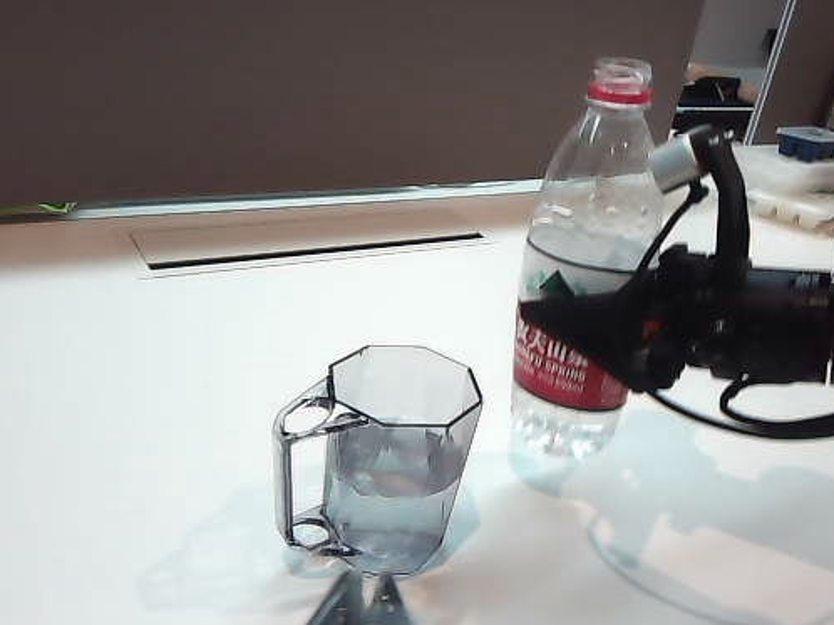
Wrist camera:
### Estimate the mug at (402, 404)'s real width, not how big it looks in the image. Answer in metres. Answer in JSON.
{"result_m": 0.101}

